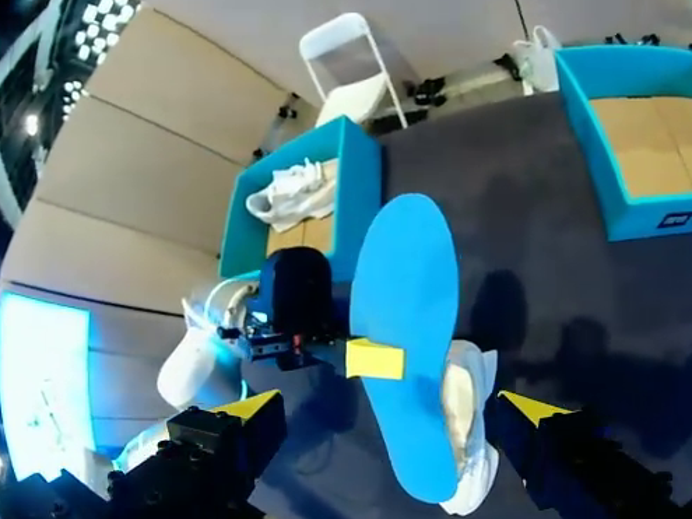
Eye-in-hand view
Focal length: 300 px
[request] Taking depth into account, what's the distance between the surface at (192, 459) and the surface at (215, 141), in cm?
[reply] 264.9 cm
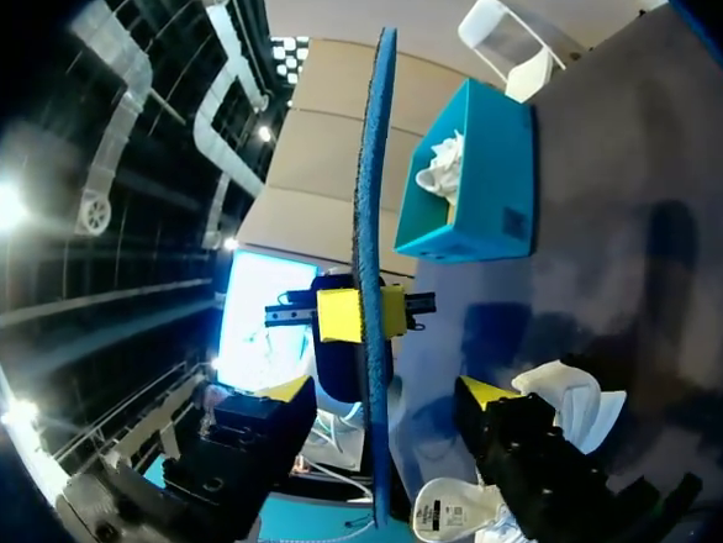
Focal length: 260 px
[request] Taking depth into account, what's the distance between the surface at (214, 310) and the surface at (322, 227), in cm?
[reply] 502.4 cm
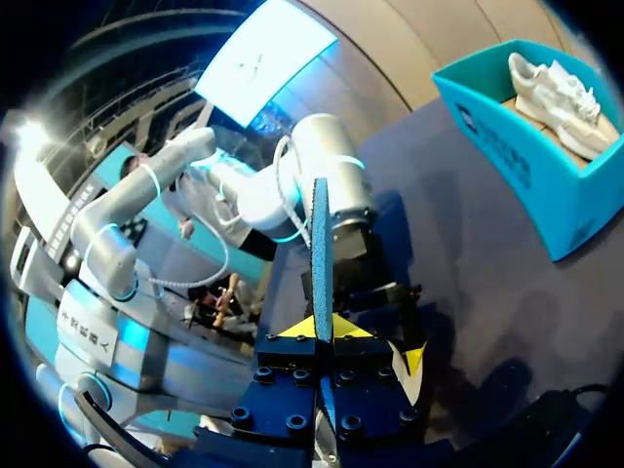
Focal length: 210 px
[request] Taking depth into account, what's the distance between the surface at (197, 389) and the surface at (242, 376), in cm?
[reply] 20.9 cm
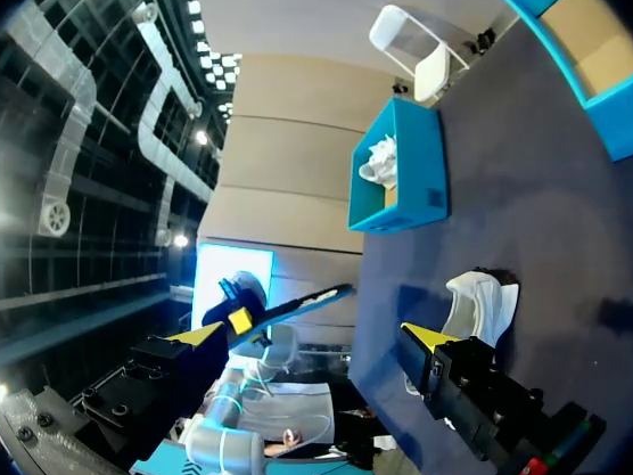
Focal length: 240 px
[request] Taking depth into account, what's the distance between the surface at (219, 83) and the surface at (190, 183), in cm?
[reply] 271.5 cm
